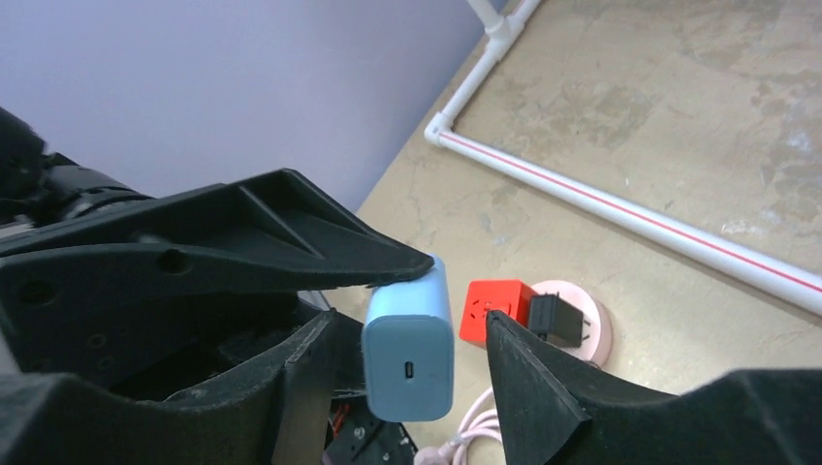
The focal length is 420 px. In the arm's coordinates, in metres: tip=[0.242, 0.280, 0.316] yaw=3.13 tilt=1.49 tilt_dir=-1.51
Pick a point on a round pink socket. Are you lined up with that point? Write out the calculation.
Round pink socket: pixel (591, 331)
Where the gripper would land if it went straight down: (413, 313)
Gap right in the image ≈ -0.022 m (measured in the arm's xy plane; from this camera angle, the point appears right of the landing spot)
Gap up in the image ≈ 0.091 m (measured in the arm's xy plane; from this camera angle, the point appears below the landing spot)
Image right, in the arm's axes = (cos(yaw), sin(yaw)) = (cos(3.13), sin(3.13)) = (-1.000, 0.012)
Image up, in the arm's axes = (-sin(yaw), cos(yaw)) = (-0.012, -1.000)
Move = gap right * image right + gap up * image up = -0.022 * (-1.000, 0.012) + 0.091 * (-0.012, -1.000) = (0.021, -0.091) m
Goal = tip + move = (0.242, 0.280) + (0.021, -0.091) = (0.263, 0.189) m
Length of the move = sqrt(0.021^2 + (-0.091)^2) = 0.093 m
Lined up (within 0.02 m)? 0.093 >= 0.02, so no
